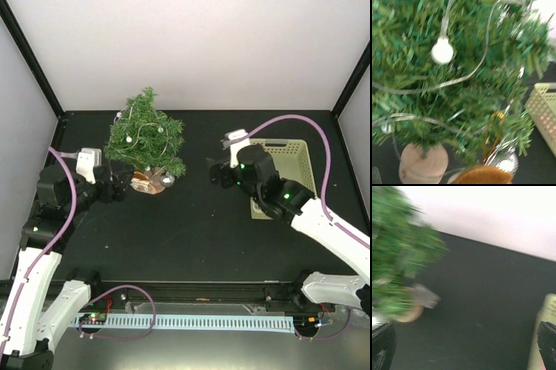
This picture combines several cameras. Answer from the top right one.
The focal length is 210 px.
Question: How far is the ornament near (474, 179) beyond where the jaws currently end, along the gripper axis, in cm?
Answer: 5.0 cm

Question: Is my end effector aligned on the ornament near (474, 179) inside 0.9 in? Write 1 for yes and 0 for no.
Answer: 0

